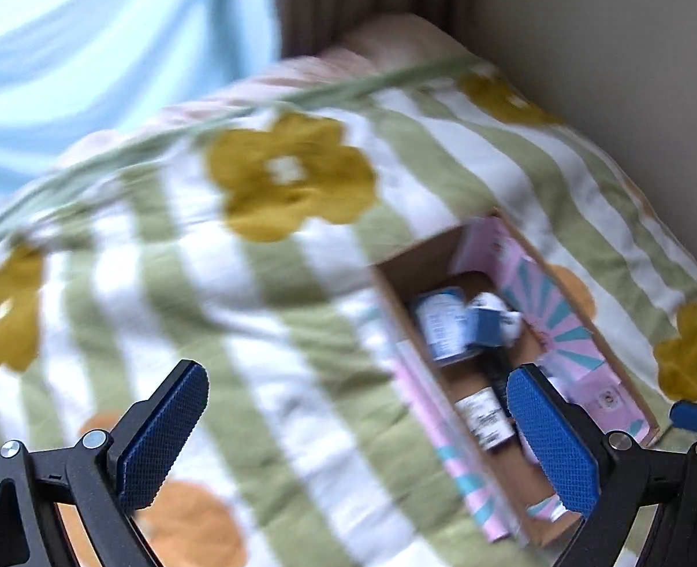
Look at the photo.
Q: Find the depth of pixel (179, 505). Use centimetres. Reply in plain English.
A: About 31.5 centimetres from the camera.
Q: Give me the range from the camera to pixel (335, 151). Use centimetres. Reply in plain English.
A: Roughly 51.3 centimetres.
Q: What's the spatial distance between pixel (228, 128) and pixel (561, 33) (centimetres)? Reply in plain English.
A: Just about 77.5 centimetres.
Q: Nearer to camera: pixel (499, 146), or pixel (354, 36)? Reply in plain English.
A: The nearer one is pixel (499, 146).
Q: Can you tell how far pixel (654, 281) is from the camera (centimetres)? Reply in plain English.
A: Pixel (654, 281) sits about 42.5 centimetres away.
Q: Camera-to-pixel (561, 33) range (centimetres)? Reply in plain English.
A: Pixel (561, 33) sits about 57.0 centimetres away.
